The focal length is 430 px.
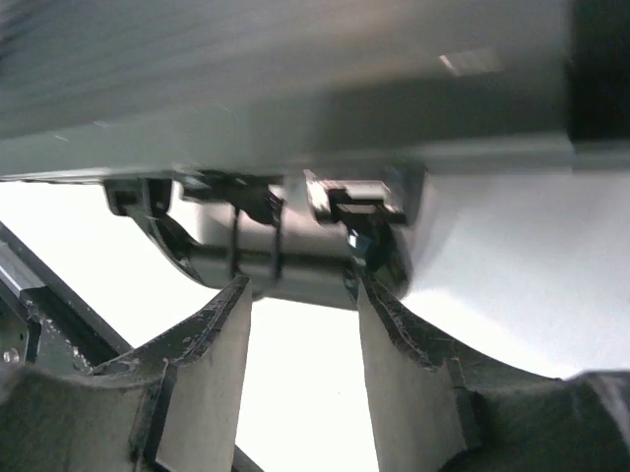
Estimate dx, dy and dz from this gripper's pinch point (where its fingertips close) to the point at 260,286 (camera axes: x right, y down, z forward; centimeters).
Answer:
(-2.2, 0.7, 5.1)

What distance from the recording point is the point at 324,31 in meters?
0.08

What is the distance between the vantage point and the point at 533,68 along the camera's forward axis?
0.223 feet

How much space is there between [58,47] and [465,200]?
14.5 cm

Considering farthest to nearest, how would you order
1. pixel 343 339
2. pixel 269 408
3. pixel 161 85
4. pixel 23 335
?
1. pixel 23 335
2. pixel 269 408
3. pixel 343 339
4. pixel 161 85

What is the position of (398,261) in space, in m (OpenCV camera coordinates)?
(0.032, 0.010, 0.166)

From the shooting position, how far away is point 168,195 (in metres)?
0.20

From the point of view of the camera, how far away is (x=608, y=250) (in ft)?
0.46

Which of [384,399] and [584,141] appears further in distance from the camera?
[384,399]

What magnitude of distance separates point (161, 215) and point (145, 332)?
0.11 meters

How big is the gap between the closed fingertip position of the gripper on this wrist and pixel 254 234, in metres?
0.06

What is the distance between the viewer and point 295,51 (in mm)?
87

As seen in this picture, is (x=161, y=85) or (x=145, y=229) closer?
(x=161, y=85)

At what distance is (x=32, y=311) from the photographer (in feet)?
1.14

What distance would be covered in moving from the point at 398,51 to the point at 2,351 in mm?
438

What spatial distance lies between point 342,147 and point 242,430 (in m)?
0.20

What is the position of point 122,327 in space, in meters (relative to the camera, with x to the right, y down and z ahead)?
(-0.133, 0.064, 0.291)

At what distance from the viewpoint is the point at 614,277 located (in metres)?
0.14

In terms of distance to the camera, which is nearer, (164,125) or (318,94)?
(318,94)

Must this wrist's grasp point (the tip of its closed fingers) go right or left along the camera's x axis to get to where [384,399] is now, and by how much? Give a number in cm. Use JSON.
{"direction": "right", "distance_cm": 2.0}

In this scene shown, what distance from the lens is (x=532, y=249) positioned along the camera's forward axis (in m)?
0.15

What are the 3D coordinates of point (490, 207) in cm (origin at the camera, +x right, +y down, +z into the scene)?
(6.5, -1.0, 15.8)

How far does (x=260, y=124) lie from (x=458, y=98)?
0.05 meters

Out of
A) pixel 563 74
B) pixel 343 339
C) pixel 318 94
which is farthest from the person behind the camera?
pixel 343 339

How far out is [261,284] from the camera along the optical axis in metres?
0.20

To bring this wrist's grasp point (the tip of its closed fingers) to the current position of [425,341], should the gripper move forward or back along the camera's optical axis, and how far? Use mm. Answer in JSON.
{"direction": "back", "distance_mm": 60}

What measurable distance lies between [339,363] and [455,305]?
0.06m
